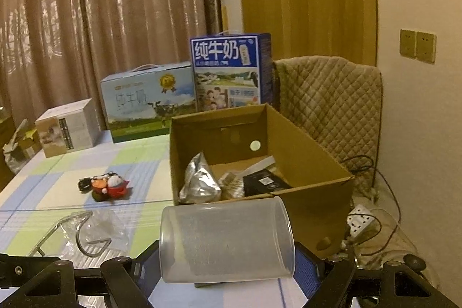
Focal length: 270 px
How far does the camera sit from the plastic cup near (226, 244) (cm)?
About 12 cm.
